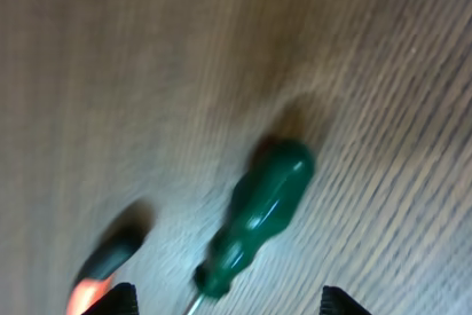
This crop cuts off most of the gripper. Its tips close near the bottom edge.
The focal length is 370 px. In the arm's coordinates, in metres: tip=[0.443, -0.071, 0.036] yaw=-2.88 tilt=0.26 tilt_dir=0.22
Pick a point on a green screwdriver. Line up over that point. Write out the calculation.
Green screwdriver: at (270, 188)
Where the gripper would land: (251, 236)
Offset right in the image ≈ 0.005 m
Offset up in the image ≈ 0.018 m
Image right, in the arm's axes = (cos(yaw), sin(yaw)) = (cos(-2.88), sin(-2.88)) = (-0.966, -0.259)
Image up, in the arm's axes = (-sin(yaw), cos(yaw)) = (0.259, -0.966)
Move = offset right · image right + offset up · image up = 0.005 · (-0.966, -0.259) + 0.018 · (0.259, -0.966) = (0.000, -0.019) m
Goal = tip + move = (0.443, -0.071) + (0.000, -0.019) = (0.443, -0.090) m
Distance to move = √(0.000² + (-0.019)²) = 0.019 m
Lined up before the move (within 0.02 m)? 0.019 < 0.02, so yes
